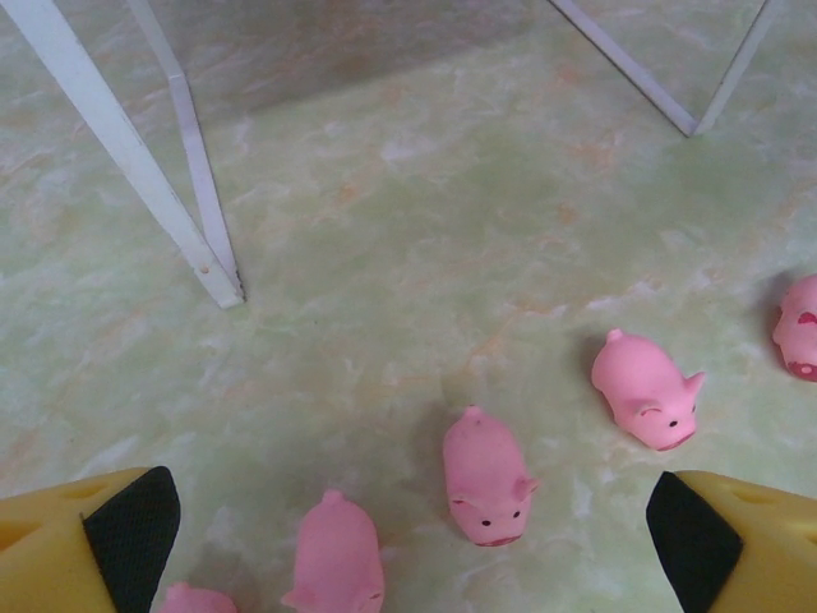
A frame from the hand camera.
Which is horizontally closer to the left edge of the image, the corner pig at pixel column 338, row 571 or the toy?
The corner pig.
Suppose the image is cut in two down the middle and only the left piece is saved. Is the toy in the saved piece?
No.
